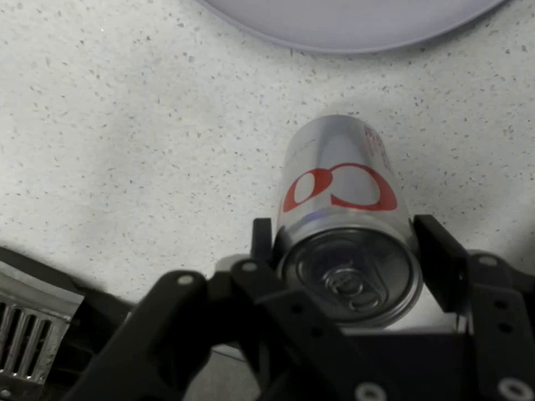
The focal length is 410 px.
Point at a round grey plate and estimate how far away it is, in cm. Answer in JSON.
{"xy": [350, 27], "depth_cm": 22.6}
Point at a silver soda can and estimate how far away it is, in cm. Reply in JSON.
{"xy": [345, 238], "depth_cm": 14.3}
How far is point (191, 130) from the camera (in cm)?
27.2
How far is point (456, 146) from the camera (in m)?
0.280
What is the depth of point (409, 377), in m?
0.081
